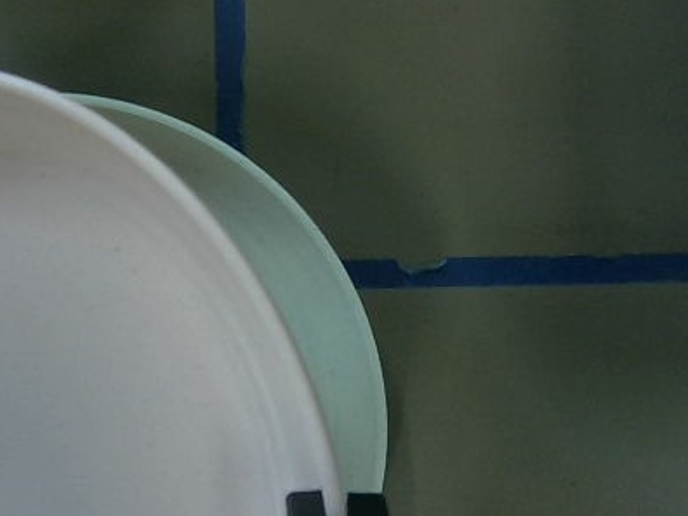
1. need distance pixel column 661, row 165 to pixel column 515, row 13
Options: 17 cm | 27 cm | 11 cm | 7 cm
7 cm
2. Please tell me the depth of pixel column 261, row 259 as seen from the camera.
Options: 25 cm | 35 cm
25 cm
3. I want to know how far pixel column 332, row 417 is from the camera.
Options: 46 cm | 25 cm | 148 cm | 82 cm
25 cm
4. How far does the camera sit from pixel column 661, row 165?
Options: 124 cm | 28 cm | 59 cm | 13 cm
28 cm
